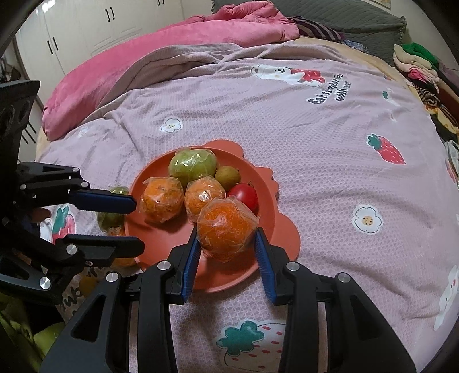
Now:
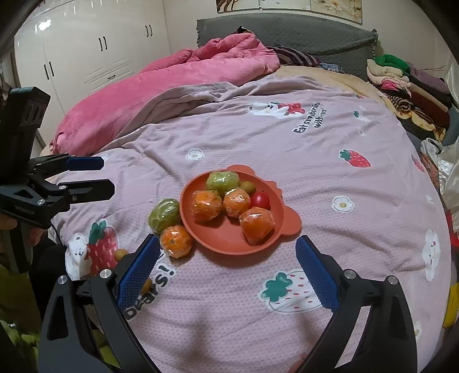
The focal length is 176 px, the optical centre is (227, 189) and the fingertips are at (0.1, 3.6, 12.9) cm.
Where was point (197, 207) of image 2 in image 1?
[145, 204]
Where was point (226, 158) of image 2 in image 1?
[209, 130]
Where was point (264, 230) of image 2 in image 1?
[234, 252]
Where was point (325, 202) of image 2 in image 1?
[343, 213]
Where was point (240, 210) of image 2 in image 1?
[204, 215]
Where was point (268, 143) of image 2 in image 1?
[271, 113]
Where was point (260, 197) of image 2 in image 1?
[242, 194]
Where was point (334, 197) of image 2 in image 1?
[357, 206]
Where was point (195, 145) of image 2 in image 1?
[174, 112]
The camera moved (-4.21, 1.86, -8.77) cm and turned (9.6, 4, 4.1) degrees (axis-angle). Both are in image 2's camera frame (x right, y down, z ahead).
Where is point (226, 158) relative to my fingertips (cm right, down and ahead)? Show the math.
Same point in image 1: (209, 130)
Lens distortion: small
Without the rotation = (209, 130) rotated by (-9.6, -4, -4.1) degrees = (194, 163)
Disparity in x = 194 - 226 = -32 px
Pixels from centre = 194 - 227 = -33 px
Depth = (focal length * move right - pixels from centre * move ahead) / disparity = (176 * (-4.21) - (-33) * (-8.77)) / (-32) = (-740.96 - 289.41) / (-32) = -1030.37 / (-32) = 32.2 cm
Right of the camera = (x - centre x) * depth / focal length = (226 - 227) * 32.2 / 176 = -0.2 cm
Down from the camera = (y - centre y) * depth / focal length = (158 - 189) * 32.2 / 176 = -5.7 cm
From the fingertips = (right, down, depth) - fingertips = (-0.2, -5.7, 32.2) - (0.1, 3.6, 12.9) = (-0.3, -9.3, 19.3) cm
Between the fingers? no
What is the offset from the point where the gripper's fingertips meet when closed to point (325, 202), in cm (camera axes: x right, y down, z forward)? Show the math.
Same point in image 1: (343, 213)
Lens distortion: large, but it mostly cancels out here
Without the rotation = (343, 213) rotated by (-9.6, -4, -4.1) degrees = (332, 234)
Disparity in y = 234 - 202 = 32 px
Pixels from centre = 234 - 189 = 45 px
Depth = (focal length * move down - pixels from centre * move ahead) / disparity = (176 * 1.86 - 45 * (-8.77)) / 32 = (327.36 - (-394.65)) / 32 = 722.01 / 32 = 22.6 cm
Right of the camera ≈ 14.2 cm
Down from the camera ≈ 2.0 cm
From the fingertips = (right, down, depth) - fingertips = (14.2, 2.0, 22.6) - (0.1, 3.6, 12.9) = (14.1, -1.6, 9.7) cm
Between the fingers? no
